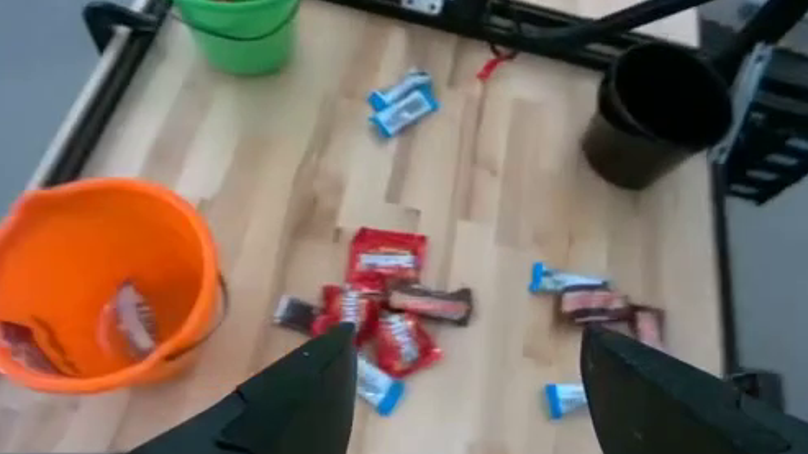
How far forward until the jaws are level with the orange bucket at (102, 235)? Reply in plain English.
For the fingertips to be even with the orange bucket at (102, 235), the arm must advance 33.2 centimetres.
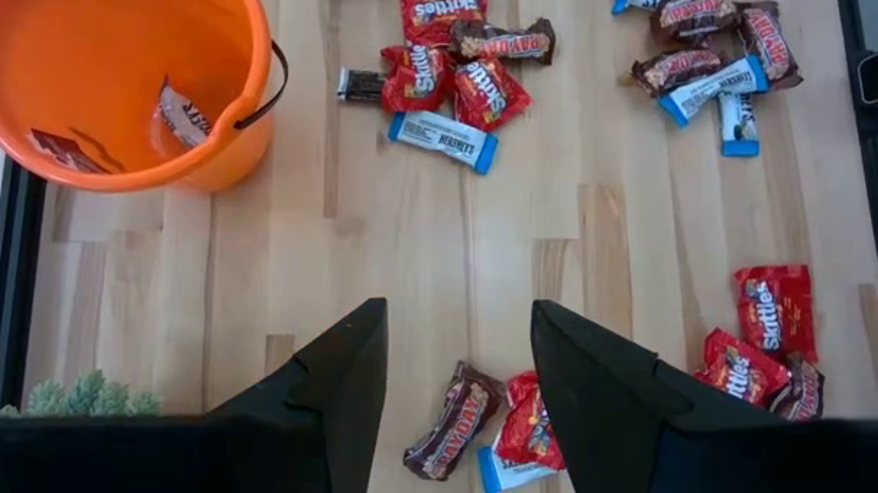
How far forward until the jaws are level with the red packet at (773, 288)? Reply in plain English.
For the fingertips to be even with the red packet at (773, 288), the arm must advance 26.4 centimetres.
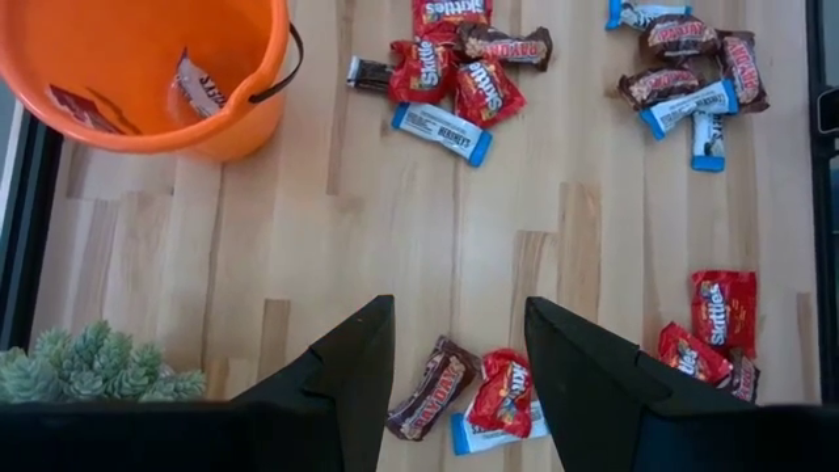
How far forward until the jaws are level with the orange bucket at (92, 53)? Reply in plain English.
For the fingertips to be even with the orange bucket at (92, 53), the arm must advance 23.0 centimetres.
